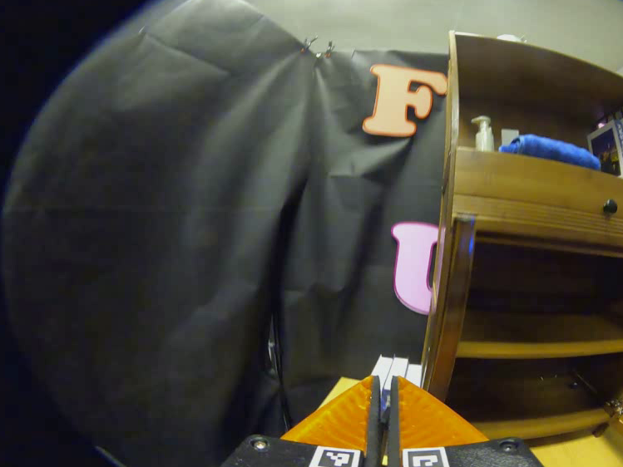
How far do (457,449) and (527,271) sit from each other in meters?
0.723

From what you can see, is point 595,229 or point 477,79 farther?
point 477,79

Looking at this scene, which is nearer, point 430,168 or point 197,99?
point 197,99

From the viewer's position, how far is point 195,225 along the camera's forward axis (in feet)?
1.634

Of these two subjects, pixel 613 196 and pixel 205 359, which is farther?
pixel 205 359

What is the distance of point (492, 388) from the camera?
0.518 meters

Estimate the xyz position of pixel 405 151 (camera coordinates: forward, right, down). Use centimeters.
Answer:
(72.9, 26.5, -28.6)

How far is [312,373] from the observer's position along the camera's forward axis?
73.2 centimetres

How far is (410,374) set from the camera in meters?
0.452

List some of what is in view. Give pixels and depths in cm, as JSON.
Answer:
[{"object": "blue towel", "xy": [549, 148], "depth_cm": 29.6}, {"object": "pump bottle", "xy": [482, 132], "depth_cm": 52.3}, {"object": "knob", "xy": [609, 206], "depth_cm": 21.3}]

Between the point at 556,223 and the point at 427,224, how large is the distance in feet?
1.357

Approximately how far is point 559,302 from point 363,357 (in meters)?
0.635

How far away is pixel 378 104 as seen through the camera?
762 millimetres

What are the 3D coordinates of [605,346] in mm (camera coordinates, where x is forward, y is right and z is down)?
(218, 534, 243)

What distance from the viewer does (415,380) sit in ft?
1.402

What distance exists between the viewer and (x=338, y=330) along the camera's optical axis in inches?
29.89

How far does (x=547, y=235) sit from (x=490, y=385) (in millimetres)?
619

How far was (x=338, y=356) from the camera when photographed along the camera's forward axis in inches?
29.98
